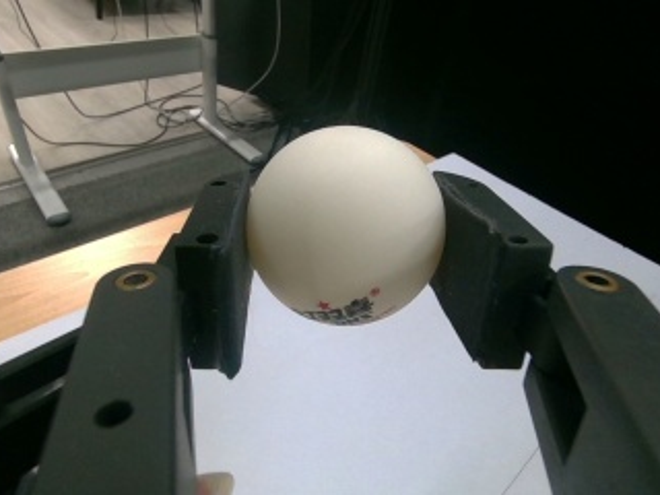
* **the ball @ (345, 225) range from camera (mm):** 95
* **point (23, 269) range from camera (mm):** 401
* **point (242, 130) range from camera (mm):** 2161
